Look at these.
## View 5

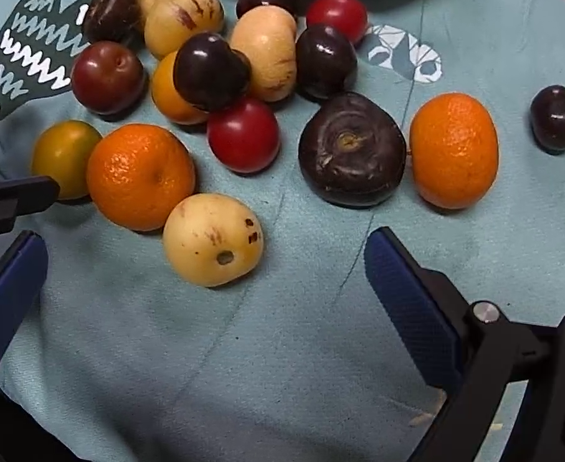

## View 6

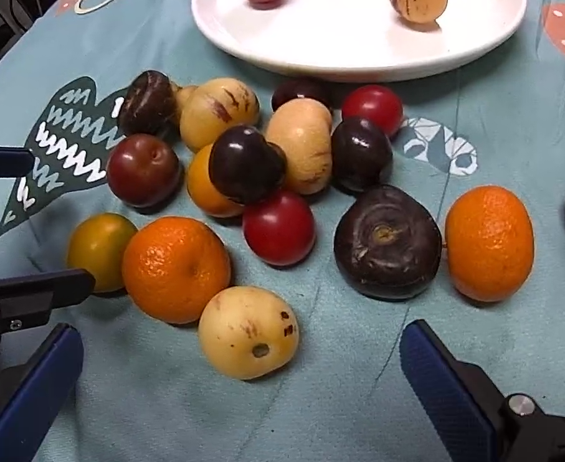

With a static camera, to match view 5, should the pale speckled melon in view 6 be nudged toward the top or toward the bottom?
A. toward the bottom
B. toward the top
B.
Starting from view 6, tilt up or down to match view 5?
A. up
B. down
B.
